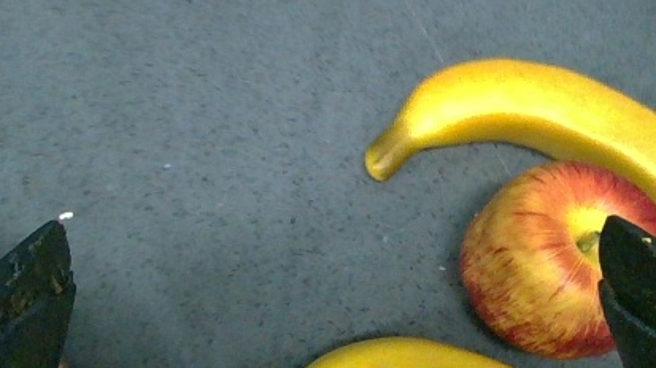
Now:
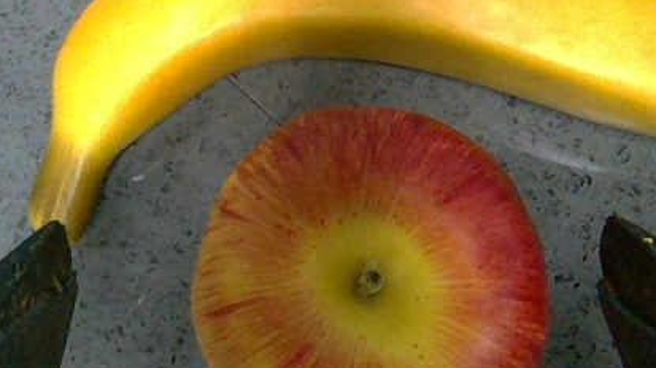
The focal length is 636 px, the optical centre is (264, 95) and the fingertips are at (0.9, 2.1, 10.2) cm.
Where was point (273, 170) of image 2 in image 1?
[564, 170]
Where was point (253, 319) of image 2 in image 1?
[540, 221]
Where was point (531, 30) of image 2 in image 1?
out of view
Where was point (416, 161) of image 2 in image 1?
[633, 199]
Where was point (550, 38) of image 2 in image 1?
out of view
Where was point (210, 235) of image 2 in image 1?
[522, 184]
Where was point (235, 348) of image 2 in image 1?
[527, 229]
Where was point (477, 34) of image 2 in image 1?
out of view
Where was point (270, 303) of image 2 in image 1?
[550, 219]
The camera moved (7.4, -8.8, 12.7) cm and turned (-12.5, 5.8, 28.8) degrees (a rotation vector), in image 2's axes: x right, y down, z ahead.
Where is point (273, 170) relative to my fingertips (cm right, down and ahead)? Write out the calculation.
Match in image 1: (564, 170)
Lens distortion: small
With the camera's turn undone = (564, 170) rotated by (12.5, -5.8, -28.8) degrees = (462, -99)
Disparity in y = -99 − 170 = -269 px
Pixels from centre = -99 − 95 = -194 px
Depth = (focal length × move down − pixels from centre × move ahead) / disparity = (636 × (-8.8) − (-194) × 12.7) / (-269) = (-5596.8 − (-2463.8)) / (-269) = -3133 / (-269) = 11.6 cm
Right of the camera = (x − centre x) × depth / focal length = (273 − 264) × 11.6 / 636 = 0.2 cm
Down from the camera = (y − centre y) × depth / focal length = (170 − 95) × 11.6 / 636 = 1.4 cm
From the fingertips = (right, down, depth) − fingertips = (0.2, 1.4, 11.6) − (0.9, 2.1, 10.2) = (-0.7, -0.7, 1.4) cm
If I closed now, would that point be between the fingertips? no
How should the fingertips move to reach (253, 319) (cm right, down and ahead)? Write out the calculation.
Match in image 1: (540, 221)
Lens distortion: small
With the camera's turn undone = (540, 221) rotated by (12.5, -5.8, -28.8) degrees = (461, -43)
Disparity in y = -43 − 319 = -362 px
Pixels from centre = -43 − 95 = -138 px
Depth = (focal length × move down − pixels from centre × move ahead) / disparity = (636 × (-8.8) − (-138) × 12.7) / (-362) = (-5596.8 − (-1752.6)) / (-362) = -3844.2 / (-362) = 10.6 cm
Right of the camera = (x − centre x) × depth / focal length = (253 − 264) × 10.6 / 636 = -0.2 cm
Down from the camera = (y − centre y) × depth / focal length = (319 − 95) × 10.6 / 636 = 3.7 cm
From the fingertips = (right, down, depth) − fingertips = (-0.2, 3.7, 10.6) − (0.9, 2.1, 10.2) = (-1.1, 1.6, 0.4) cm
If I closed now, would that point be between the fingertips? maybe
